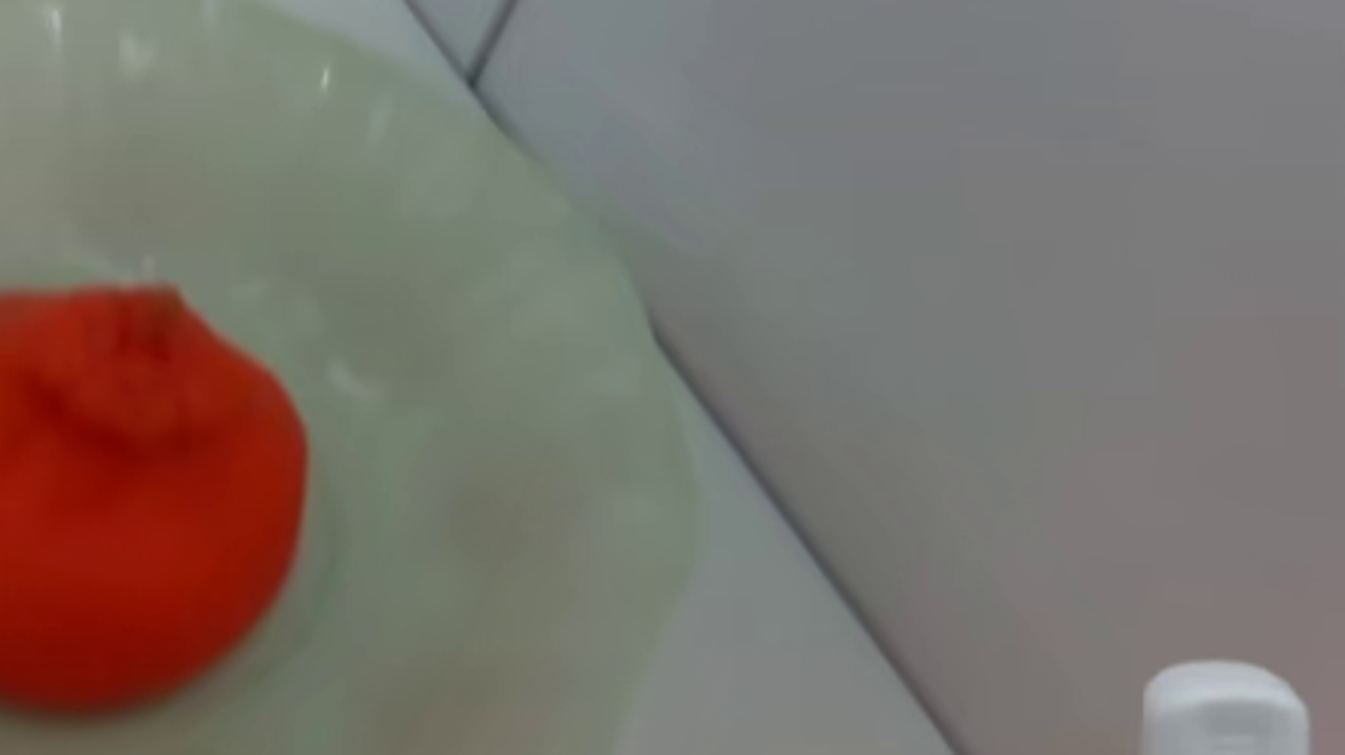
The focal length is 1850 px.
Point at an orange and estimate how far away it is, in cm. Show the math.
Position in the image: (74, 496)
Endpoints: (76, 291), (76, 713)
Span in the image = 713 − 291 = 422 px
Real span ≈ 7.9 cm
Depth = focal length × real span / span in the image = 1850 × 7.9 / 422 = 34.6 cm
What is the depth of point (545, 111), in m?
0.514
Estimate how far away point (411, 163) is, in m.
0.438
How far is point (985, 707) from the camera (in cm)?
45.2
